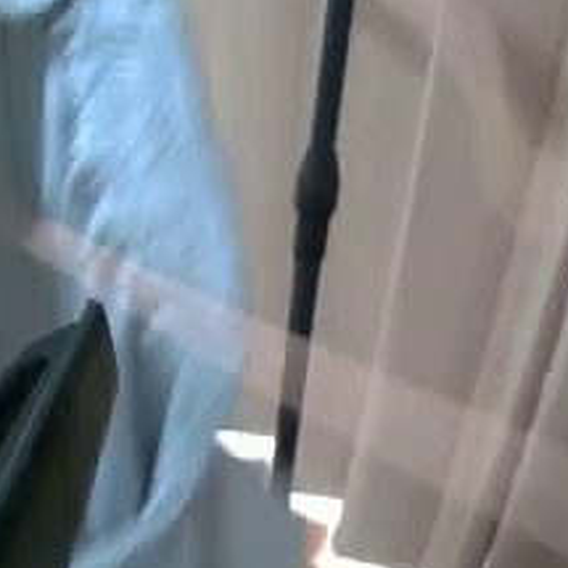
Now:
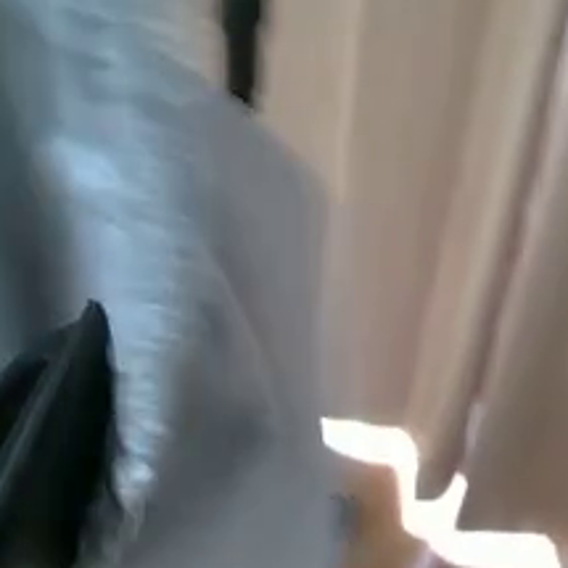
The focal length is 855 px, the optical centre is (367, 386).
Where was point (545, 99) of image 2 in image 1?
[565, 288]
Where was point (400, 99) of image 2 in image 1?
[442, 275]
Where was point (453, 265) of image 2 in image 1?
[477, 423]
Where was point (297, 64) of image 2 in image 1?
[358, 238]
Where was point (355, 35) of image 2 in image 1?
[409, 220]
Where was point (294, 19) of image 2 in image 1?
[360, 202]
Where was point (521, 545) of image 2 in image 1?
out of view
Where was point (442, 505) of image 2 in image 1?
out of view
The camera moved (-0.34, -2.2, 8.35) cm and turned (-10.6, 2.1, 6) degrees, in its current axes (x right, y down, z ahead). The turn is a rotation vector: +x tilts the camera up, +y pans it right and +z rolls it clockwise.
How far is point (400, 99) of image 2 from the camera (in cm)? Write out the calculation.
In image 1: (442, 275)
Lens distortion: small
Corrected for the turn = (442, 275) rotated by (10.6, -2.1, -6) degrees = (392, 103)
Disparity in x = 392 - 400 = -8 px, too small to triangulate
Estimated depth ~ 67.8 cm
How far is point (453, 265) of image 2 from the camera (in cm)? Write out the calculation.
In image 1: (477, 423)
Lens distortion: small
Corrected for the turn = (477, 423) rotated by (10.6, -2.1, -6) degrees = (441, 254)
Disparity in x = 441 - 453 = -12 px
Pixels from centre = 441 - 367 = 74 px
Depth = (focal length * move right - pixels from centre * move ahead) / disparity = (855 * (-0.34) - 74 * 8.35) / (-12) = (-290.7 - 617.9) / (-12) = -908.6 / (-12) = 75.7 cm
